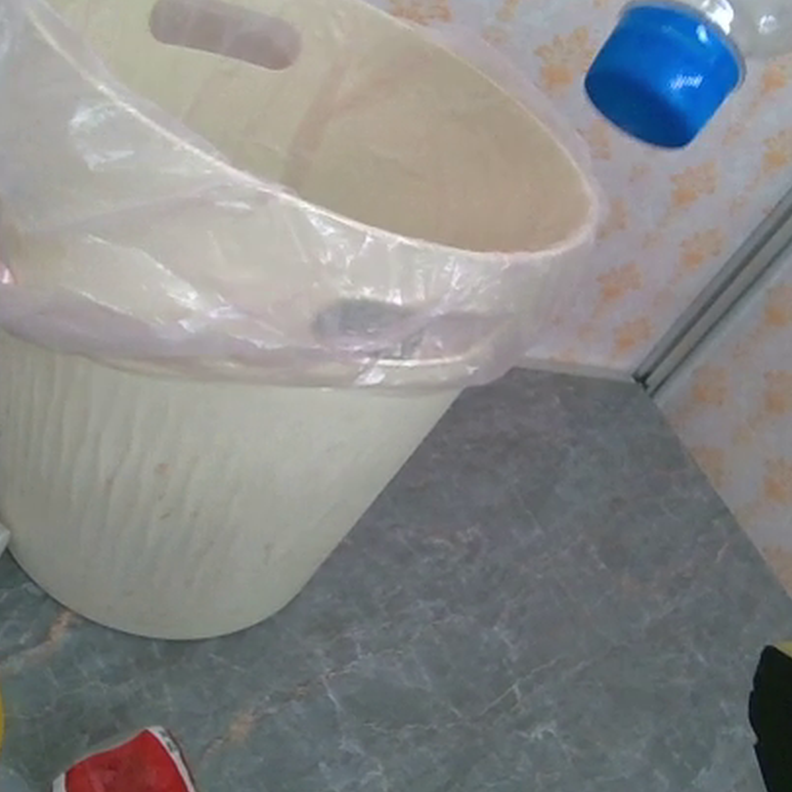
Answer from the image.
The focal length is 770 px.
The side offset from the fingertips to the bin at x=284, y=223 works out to 27 mm left.
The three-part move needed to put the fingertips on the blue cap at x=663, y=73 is 63 mm right, 64 mm up and 112 mm forward.
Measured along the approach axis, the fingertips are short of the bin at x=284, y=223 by 168 mm.
